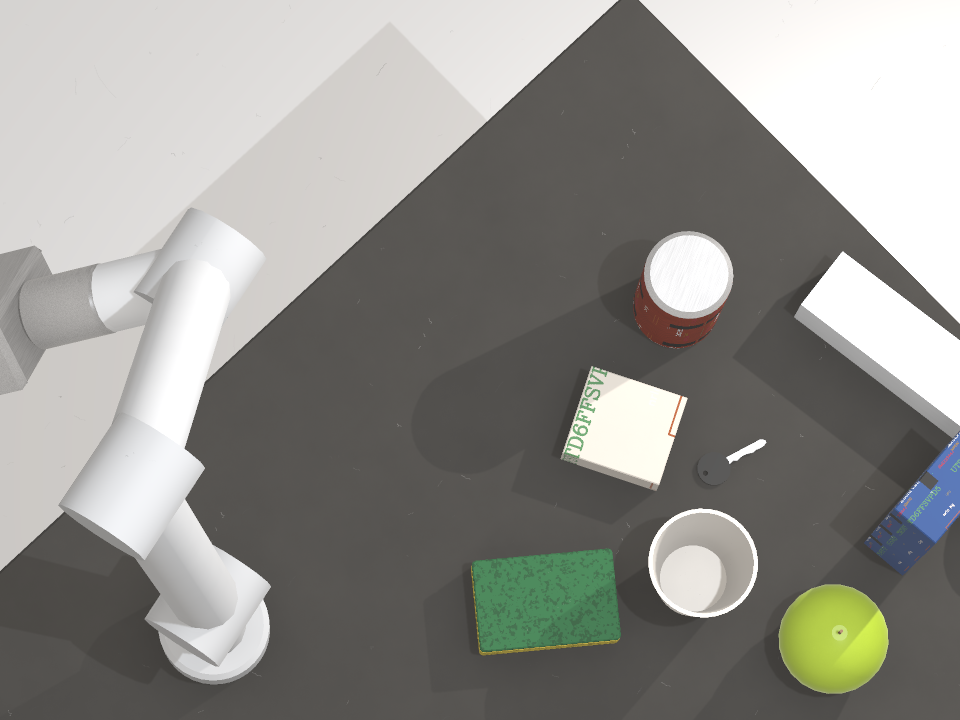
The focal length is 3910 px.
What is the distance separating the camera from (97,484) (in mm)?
2383

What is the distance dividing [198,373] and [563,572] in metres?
0.512

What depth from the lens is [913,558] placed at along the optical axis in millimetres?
2894

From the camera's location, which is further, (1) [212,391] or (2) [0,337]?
(1) [212,391]

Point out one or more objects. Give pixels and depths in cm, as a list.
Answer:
- box (624,428): 295.4 cm
- cup (703,563): 296.3 cm

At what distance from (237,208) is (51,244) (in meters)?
0.186

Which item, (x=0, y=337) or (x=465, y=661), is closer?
(x=0, y=337)

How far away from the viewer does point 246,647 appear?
2.908m

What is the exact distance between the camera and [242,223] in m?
3.850

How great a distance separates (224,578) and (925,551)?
1.722ft

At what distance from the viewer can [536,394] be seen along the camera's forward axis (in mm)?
2987

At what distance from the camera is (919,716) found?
2.950 meters

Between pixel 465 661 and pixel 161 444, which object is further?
pixel 465 661

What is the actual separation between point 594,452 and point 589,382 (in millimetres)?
54

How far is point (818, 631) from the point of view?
9.470 feet

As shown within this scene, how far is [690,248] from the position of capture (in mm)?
2888

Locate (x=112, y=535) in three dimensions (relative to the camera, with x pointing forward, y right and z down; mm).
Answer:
(2380, -223, 107)

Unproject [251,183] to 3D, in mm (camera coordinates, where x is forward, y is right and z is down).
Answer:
(3858, -225, -174)
